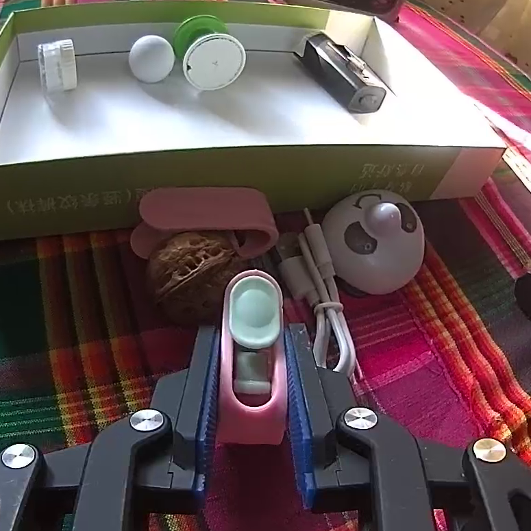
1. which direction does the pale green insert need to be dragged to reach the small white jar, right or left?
left
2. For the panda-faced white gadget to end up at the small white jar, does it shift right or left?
left
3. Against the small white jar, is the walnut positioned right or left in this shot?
right
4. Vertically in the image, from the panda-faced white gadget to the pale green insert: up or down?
down
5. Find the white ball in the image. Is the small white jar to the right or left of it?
left
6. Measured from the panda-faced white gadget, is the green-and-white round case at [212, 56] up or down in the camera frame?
up
